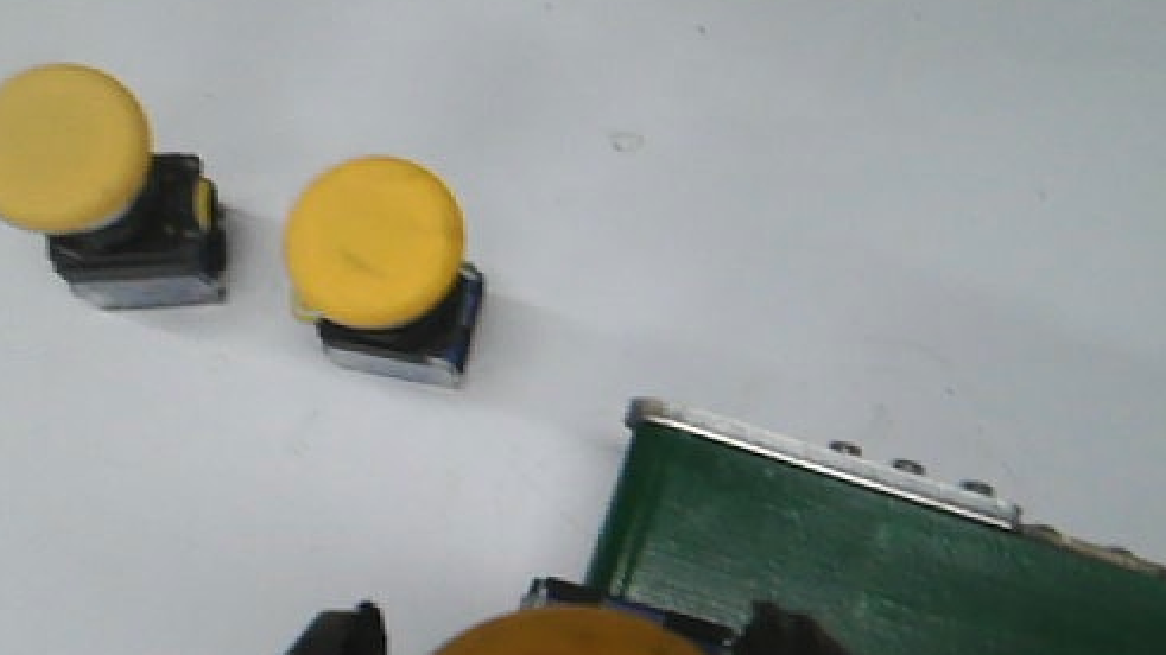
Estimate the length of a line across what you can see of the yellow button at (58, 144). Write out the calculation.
Real span ≈ 3.7 cm
Endpoints: (58, 65), (58, 233)
Span in pixels = 233 - 65 = 168 px
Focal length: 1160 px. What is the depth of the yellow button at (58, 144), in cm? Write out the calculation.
Depth = focal length · real span / span in pixels = 1160 · 3.7 / 168 = 25.5 cm
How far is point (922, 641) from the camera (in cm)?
23.4
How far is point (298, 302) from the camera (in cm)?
31.6
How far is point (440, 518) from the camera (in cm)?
30.6
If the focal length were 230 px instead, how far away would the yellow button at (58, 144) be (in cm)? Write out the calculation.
Depth = focal length · real span / span in pixels = 230 · 3.7 / 168 = 5.1 cm
